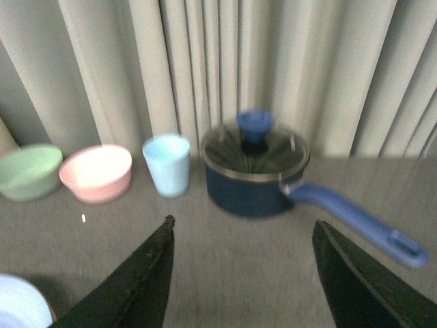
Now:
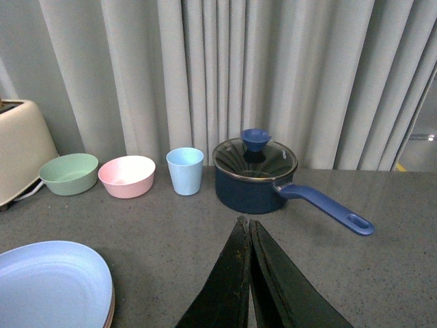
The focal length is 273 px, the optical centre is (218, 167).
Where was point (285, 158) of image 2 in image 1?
[293, 150]
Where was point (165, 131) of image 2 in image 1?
[145, 116]
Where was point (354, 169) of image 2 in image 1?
[376, 154]
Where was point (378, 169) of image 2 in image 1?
[405, 153]
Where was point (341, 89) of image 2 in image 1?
[366, 55]
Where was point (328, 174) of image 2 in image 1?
[345, 163]
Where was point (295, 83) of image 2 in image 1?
[306, 49]
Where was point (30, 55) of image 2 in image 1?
out of view
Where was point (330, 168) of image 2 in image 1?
[347, 154]
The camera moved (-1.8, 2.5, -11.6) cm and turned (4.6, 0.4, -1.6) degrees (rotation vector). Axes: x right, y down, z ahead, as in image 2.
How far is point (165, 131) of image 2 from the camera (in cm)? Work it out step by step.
In image 1: (145, 116)
Lens distortion: small
Without the rotation = (145, 116) rotated by (-4.6, -0.4, 1.6) degrees = (145, 136)
Shift in x = 145 - 165 = -20 px
Pixels from centre = 145 - 218 = -73 px
Depth = (focal length * move right - pixels from centre * move ahead) / shift = (273 * (-1.8) - (-73) * (-11.6)) / (-20) = (-491.4 - 846.8) / (-20) = -1338.2 / (-20) = 66.9 cm
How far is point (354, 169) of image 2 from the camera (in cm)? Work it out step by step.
In image 1: (376, 154)
Lens distortion: small
Without the rotation = (376, 154) rotated by (-4.6, -0.4, 1.6) degrees = (373, 180)
Shift in x = 373 - 354 = 19 px
Pixels from centre = 373 - 218 = 155 px
Depth = (focal length * move right - pixels from centre * move ahead) / shift = (273 * (-1.8) - 155 * (-11.6)) / 19 = (-491.4 - (-1798)) / 19 = 1306.6 / 19 = 68.8 cm
